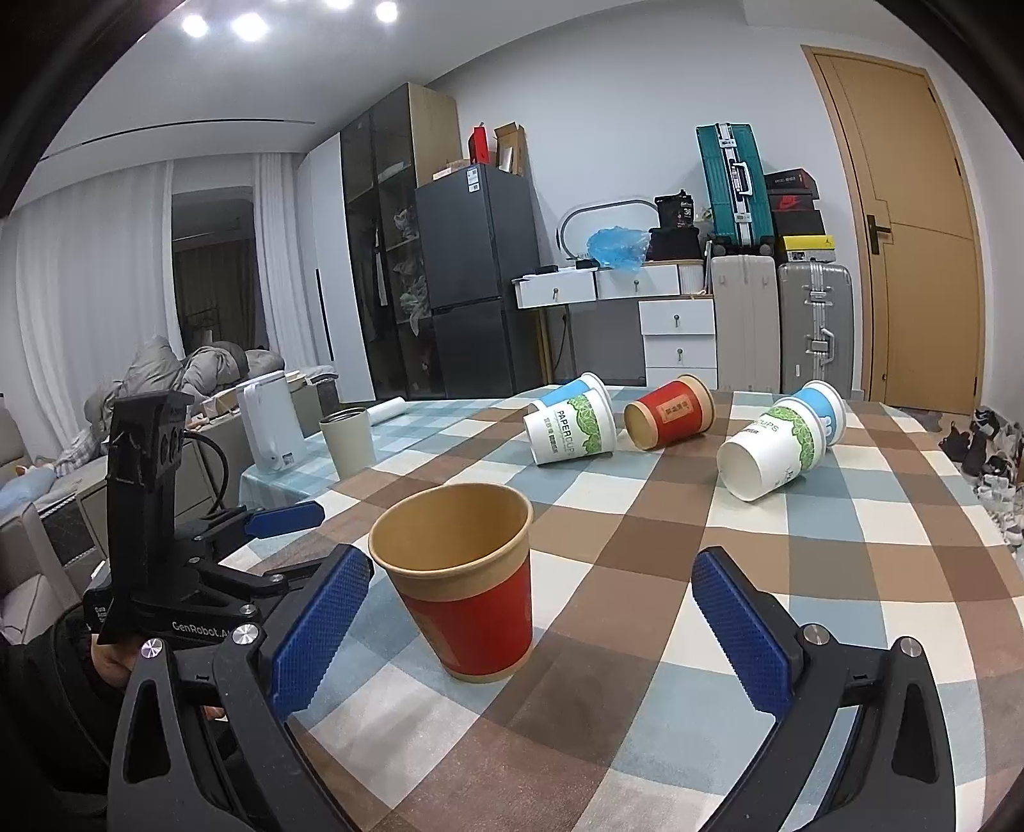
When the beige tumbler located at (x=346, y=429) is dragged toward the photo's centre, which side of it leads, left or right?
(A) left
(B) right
(B)
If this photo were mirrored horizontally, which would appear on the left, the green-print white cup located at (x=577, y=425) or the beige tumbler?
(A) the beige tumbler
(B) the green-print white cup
(B)
